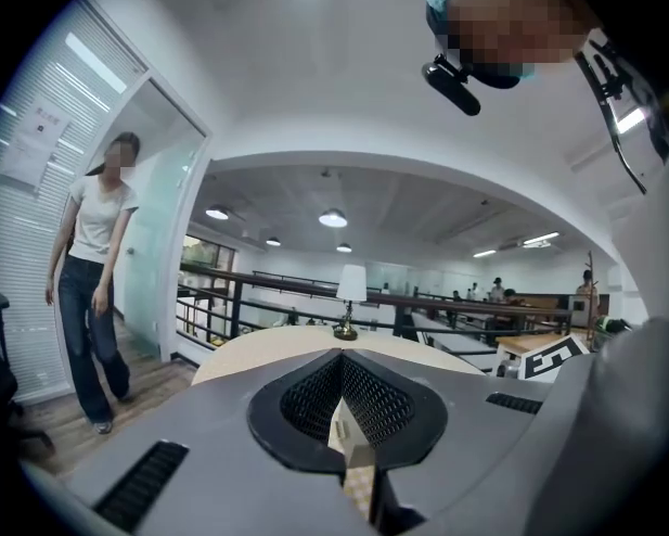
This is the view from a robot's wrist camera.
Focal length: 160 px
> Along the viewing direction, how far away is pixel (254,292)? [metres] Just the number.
6.382
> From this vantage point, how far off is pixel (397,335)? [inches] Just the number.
42.1
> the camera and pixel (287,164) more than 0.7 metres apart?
Yes.
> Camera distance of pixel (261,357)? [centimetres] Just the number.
46.6
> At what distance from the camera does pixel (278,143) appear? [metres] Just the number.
1.269
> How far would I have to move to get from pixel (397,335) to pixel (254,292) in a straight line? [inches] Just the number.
257.8
